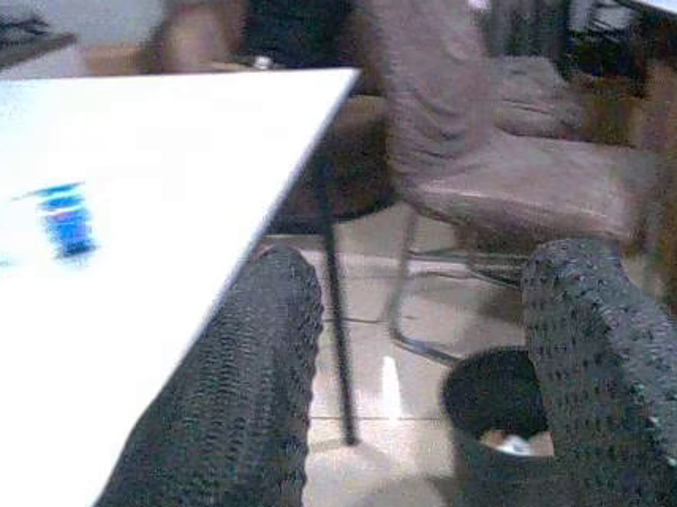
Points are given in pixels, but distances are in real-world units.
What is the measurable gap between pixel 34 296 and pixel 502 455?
24.82 inches

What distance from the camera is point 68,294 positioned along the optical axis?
1.392 feet

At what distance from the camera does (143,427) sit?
0.07 metres

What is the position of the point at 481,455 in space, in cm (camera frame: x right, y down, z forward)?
(19.3, 27.1, 86.8)

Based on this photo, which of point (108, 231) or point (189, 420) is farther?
point (108, 231)

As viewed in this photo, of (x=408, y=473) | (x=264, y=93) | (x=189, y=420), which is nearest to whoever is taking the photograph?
(x=189, y=420)

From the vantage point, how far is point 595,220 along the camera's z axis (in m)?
1.02

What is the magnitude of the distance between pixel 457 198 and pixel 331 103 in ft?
1.48

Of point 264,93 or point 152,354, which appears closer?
point 152,354

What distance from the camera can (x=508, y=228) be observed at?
1123 millimetres

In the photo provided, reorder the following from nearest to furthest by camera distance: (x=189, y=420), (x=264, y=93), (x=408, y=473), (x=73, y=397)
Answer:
1. (x=189, y=420)
2. (x=73, y=397)
3. (x=264, y=93)
4. (x=408, y=473)

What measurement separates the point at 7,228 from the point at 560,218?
828mm

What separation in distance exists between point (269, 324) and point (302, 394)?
1.3 cm

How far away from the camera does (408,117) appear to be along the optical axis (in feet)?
3.83

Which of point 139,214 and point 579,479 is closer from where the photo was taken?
point 579,479

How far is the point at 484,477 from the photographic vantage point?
0.89m

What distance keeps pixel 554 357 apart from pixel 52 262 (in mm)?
437

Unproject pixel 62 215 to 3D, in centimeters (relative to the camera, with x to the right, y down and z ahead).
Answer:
(-19.2, -2.7, 46.1)

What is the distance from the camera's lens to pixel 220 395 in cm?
6.6

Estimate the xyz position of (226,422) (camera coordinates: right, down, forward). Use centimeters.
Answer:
(-1.1, 1.6, 6.3)

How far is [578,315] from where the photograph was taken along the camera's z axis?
0.08 metres

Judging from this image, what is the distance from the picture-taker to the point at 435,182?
3.961 ft

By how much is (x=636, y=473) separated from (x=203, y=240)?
428 mm
